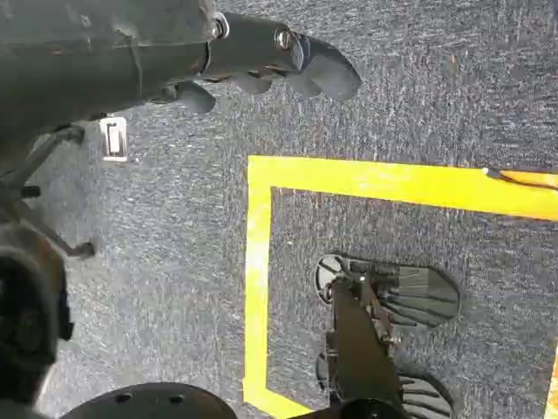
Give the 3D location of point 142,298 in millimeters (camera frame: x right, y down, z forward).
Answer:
(-352, 230, 956)

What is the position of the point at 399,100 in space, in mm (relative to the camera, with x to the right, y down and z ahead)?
(174, -157, 558)

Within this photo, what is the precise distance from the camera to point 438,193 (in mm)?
544

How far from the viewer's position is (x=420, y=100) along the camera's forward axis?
1.784ft

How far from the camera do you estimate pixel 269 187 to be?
2.266 feet

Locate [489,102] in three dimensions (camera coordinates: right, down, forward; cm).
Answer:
(27.3, -13.9, 50.3)

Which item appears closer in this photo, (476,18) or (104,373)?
(476,18)

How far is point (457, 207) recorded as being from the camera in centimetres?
53.3

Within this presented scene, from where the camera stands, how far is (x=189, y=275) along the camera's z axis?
84.7 centimetres

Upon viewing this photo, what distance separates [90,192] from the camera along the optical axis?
3.319 feet

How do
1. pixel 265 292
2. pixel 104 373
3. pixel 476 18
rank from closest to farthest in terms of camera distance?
pixel 476 18 < pixel 265 292 < pixel 104 373

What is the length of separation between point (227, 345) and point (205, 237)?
0.237 m

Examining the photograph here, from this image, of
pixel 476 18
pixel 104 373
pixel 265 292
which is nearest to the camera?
pixel 476 18

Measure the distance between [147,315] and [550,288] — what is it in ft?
2.754

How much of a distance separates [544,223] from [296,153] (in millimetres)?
362

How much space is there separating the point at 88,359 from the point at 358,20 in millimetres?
1180

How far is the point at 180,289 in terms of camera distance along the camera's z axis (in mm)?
872

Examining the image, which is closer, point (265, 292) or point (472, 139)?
point (472, 139)

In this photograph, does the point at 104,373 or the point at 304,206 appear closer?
the point at 304,206

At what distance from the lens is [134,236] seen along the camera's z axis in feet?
3.077

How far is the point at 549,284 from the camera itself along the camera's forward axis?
49.0cm

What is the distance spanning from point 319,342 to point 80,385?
3.077 feet

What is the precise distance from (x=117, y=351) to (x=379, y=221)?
2.819 feet
